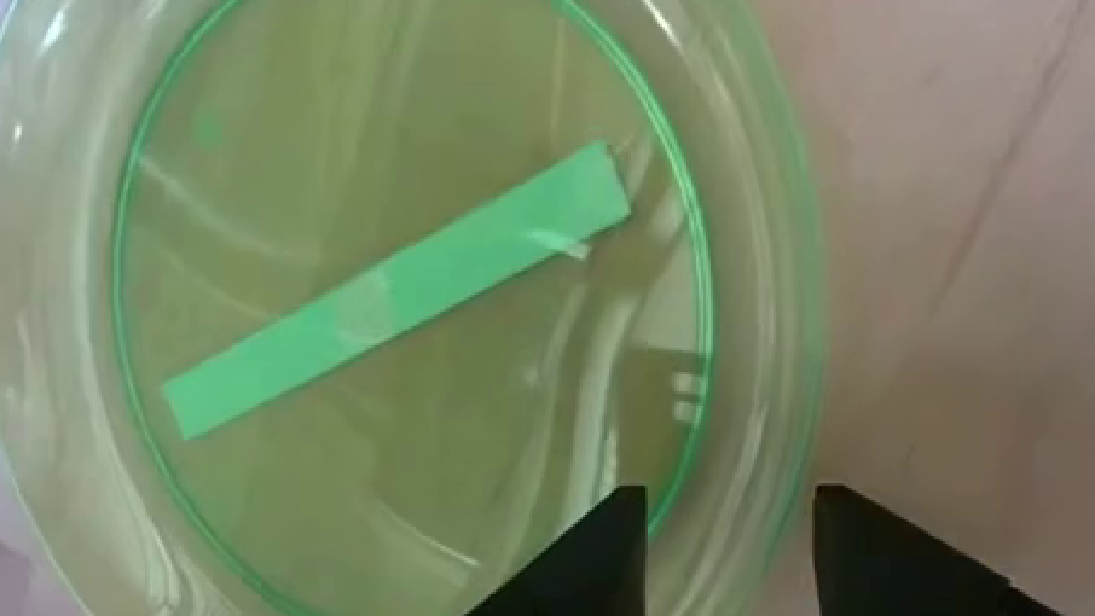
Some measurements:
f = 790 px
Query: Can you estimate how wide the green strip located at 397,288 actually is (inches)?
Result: Around 0.5 inches, I'd say.
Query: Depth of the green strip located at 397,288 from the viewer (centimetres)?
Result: That's 13.7 centimetres.
